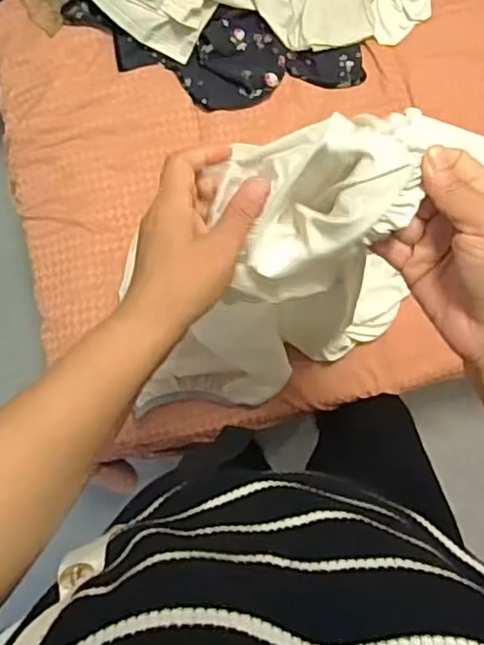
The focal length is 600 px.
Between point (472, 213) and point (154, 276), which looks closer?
point (472, 213)

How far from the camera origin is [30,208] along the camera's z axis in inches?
32.60

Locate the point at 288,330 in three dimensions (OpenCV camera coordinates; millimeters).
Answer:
(58, 7, 750)

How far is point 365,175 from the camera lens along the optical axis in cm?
30.6

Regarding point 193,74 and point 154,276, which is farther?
point 193,74

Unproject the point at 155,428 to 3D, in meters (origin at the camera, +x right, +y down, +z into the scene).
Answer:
(-0.109, 0.131, 0.810)

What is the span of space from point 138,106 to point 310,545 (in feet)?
2.196

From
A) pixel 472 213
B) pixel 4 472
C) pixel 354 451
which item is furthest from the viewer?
pixel 354 451

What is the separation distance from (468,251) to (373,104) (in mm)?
590

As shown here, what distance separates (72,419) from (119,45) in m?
0.617

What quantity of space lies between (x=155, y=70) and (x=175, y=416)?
0.474 meters

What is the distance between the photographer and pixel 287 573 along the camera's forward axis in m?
0.288

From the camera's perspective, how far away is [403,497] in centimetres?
68.2

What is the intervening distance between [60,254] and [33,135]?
0.563 ft

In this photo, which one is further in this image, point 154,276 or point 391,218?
point 154,276

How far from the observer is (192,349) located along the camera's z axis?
2.460ft

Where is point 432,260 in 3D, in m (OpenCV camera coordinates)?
(0.111, -0.036, 0.340)

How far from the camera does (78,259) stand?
818 millimetres

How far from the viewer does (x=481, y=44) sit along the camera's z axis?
0.829m

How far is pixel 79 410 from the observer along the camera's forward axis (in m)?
0.360

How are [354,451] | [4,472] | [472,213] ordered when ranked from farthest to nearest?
1. [354,451]
2. [4,472]
3. [472,213]

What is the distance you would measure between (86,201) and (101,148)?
0.252 ft

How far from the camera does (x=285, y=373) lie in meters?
0.726
